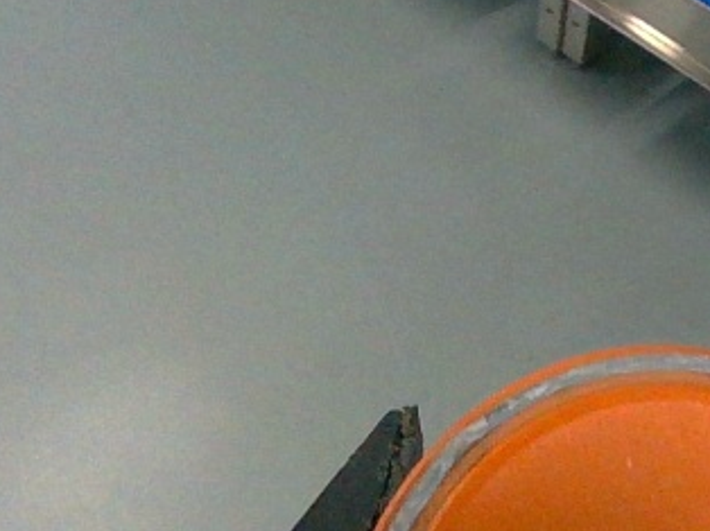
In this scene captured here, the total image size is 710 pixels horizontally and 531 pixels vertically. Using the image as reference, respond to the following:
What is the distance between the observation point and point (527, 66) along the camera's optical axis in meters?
1.583

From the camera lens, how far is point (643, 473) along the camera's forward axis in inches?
2.60

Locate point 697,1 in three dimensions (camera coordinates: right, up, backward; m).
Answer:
(0.424, 0.330, -1.057)

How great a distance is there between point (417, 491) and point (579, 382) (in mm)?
15

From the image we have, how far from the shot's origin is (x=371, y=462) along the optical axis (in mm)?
83

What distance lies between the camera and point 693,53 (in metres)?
1.090

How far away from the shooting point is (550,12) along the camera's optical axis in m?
1.512

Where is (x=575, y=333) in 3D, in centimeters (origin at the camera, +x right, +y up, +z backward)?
(30.0, -9.4, -121.8)

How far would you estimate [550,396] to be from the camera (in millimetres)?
71

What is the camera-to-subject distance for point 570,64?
1.576m

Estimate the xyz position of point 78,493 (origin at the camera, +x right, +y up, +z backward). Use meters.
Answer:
(-0.313, -0.261, -1.140)

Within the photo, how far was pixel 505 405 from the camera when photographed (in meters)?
0.074

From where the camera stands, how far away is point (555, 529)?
6.7 cm
